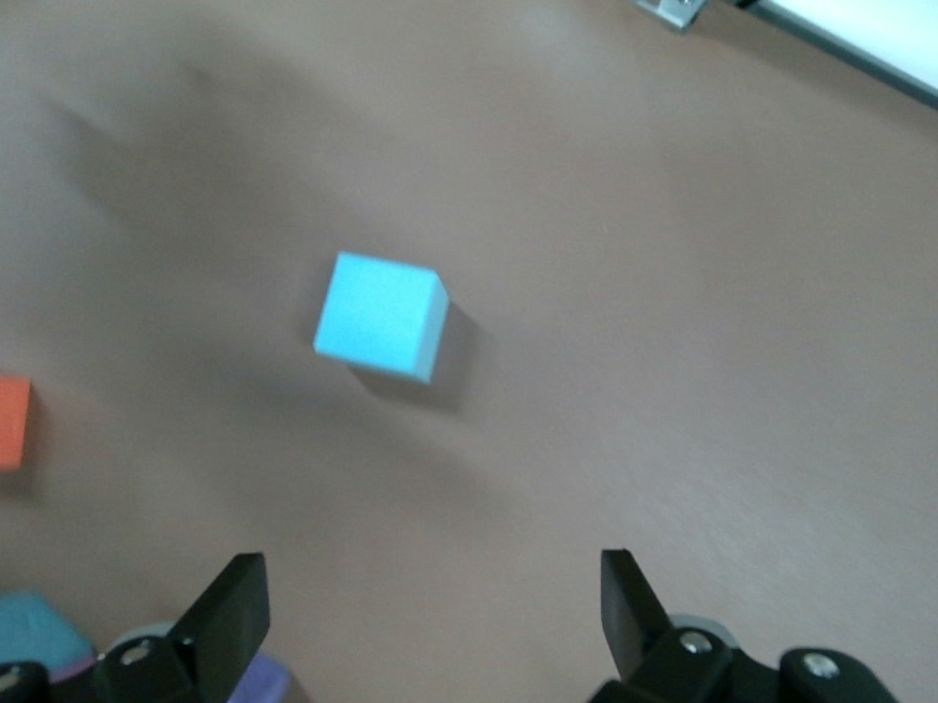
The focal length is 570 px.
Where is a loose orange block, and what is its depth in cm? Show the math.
Pixel: (13, 422)
Opposite edges: (16, 377), (16, 469)
Span in the image = 469 - 377 = 92 px
Real span ~ 6.4 cm
Depth = focal length * real span / span in the image = 570 * 6.4 / 92 = 39.7 cm
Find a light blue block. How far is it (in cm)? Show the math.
Pixel: (383, 314)
Opposite edges: (370, 368), (397, 263)
Span in the image = sqrt((397 - 370)**2 + (368 - 263)**2) = 108 px
Real span ~ 6.2 cm
Depth = focal length * real span / span in the image = 570 * 6.2 / 108 = 32.7 cm
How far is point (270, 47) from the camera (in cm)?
42.8
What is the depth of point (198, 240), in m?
0.41
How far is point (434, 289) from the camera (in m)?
0.32
